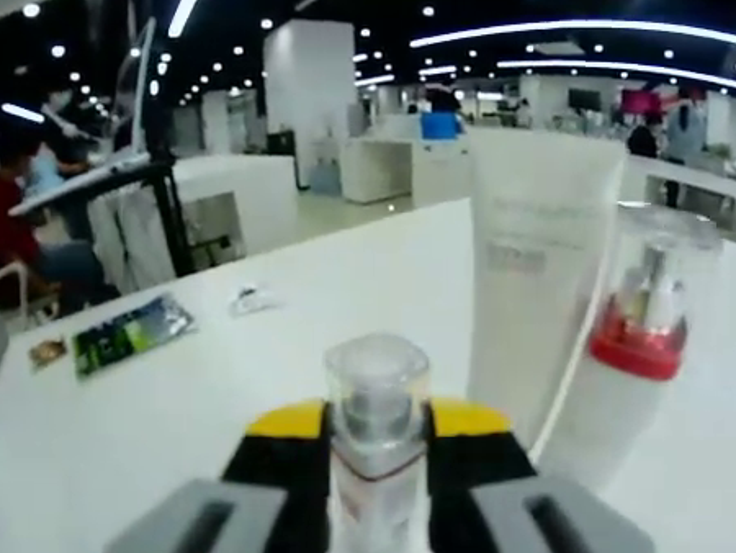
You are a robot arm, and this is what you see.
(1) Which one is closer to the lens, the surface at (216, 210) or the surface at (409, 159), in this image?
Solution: the surface at (216, 210)
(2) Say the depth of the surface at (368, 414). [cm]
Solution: 9.3 cm
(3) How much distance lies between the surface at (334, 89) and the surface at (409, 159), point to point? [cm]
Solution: 160.7 cm
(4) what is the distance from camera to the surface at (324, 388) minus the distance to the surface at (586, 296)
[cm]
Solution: 16.1 cm
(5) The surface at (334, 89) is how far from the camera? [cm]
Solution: 417.8 cm
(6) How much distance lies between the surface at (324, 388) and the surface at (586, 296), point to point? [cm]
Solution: 20.9 cm
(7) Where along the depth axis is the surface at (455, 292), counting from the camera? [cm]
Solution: 38.4 cm
